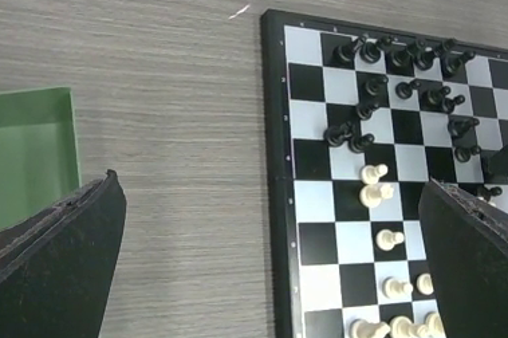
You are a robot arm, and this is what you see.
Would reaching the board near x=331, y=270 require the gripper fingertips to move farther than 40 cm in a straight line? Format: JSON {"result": false}
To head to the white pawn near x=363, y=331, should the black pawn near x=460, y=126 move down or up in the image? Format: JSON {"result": "down"}
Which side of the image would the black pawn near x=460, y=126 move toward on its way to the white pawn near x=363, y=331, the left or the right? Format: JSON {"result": "left"}
